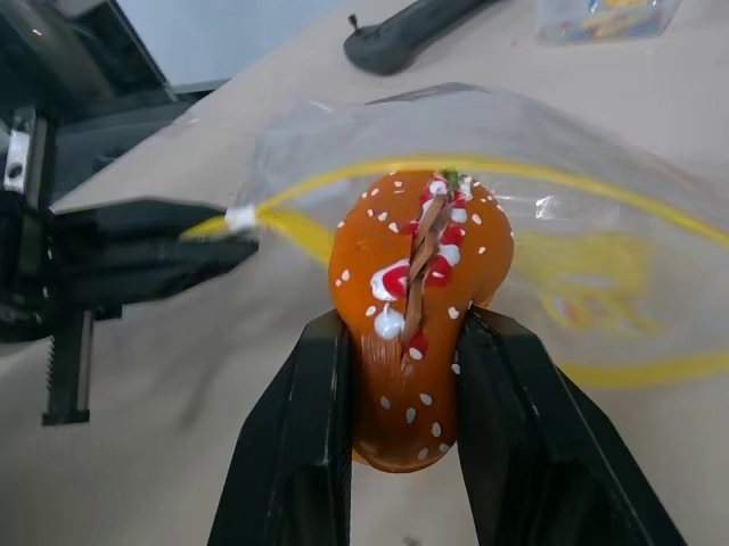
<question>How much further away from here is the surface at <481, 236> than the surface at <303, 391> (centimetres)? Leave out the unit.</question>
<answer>2.2</answer>
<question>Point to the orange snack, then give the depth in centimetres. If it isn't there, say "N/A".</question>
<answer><415, 307>, 7.4 centimeters</answer>
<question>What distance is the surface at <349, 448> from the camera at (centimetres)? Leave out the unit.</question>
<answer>7.1</answer>
